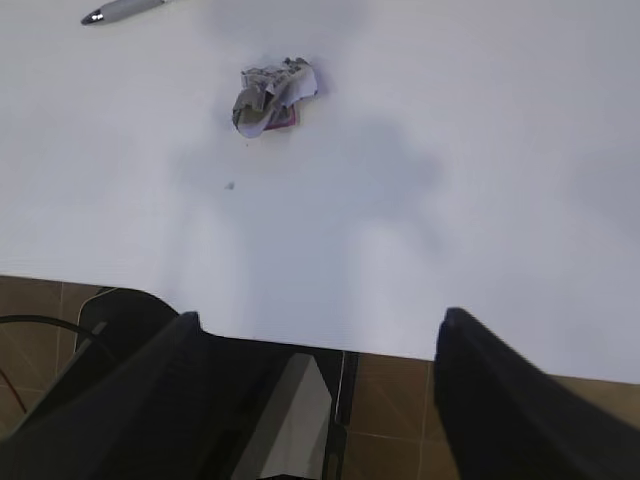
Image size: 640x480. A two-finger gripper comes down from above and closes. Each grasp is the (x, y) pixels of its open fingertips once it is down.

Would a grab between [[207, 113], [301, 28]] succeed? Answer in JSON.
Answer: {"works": false, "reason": "slips"}

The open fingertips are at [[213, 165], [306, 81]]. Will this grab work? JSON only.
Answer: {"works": false, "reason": "slips"}

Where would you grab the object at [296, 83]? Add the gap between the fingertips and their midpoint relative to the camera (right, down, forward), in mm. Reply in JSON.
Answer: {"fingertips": [[226, 137], [323, 57]], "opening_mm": 78, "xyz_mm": [-30, -77, 306]}

